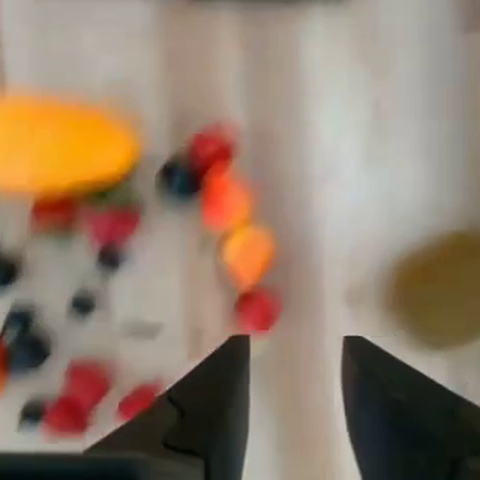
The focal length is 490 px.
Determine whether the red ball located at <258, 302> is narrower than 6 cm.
Yes.

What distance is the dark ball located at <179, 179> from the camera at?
26.6 cm.

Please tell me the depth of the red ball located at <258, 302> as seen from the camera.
27.4 cm.

